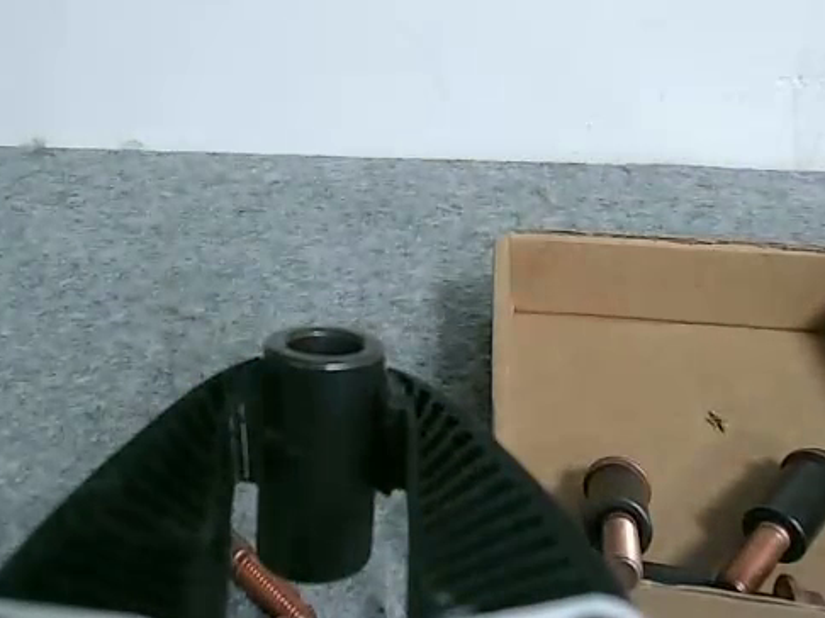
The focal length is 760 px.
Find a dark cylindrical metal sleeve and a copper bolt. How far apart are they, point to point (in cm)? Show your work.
Dark cylindrical metal sleeve: at (325, 374), depth ≈ 11.6 cm
Copper bolt: at (270, 593), depth ≈ 21.9 cm
Offset in the image plane ≈ 8.3 cm
Depth offset = 21.9 - 11.6 = 10.3 cm
Straight-line distance = √(offset in the image plane² + depth offset²) = √(8.3² + 10.3²) = 13.2 cm
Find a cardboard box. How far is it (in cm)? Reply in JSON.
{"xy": [701, 360], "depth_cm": 30.9}
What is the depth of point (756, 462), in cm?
26.5
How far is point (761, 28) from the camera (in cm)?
41.3
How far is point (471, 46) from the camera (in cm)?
43.0
